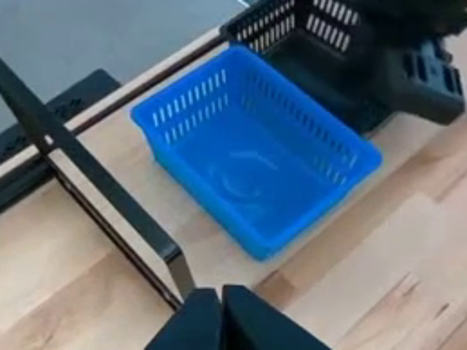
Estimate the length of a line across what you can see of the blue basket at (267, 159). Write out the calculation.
Actual size ≈ 11.6 cm
Edges: (196, 197), (301, 93)
Size in pixels = √((301 - 196)² + (197 - 93)²) = 148 px
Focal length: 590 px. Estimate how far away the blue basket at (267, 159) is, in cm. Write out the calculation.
Depth = focal length × actual size / size in pixels = 590 × 11.6 / 148 = 46.2 cm
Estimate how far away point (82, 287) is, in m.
0.478
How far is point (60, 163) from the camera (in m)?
0.501
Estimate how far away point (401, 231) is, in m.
0.493
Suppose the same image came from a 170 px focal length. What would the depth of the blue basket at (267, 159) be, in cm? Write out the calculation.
Depth = focal length × actual size / size in pixels = 170 × 11.6 / 148 = 13.3 cm
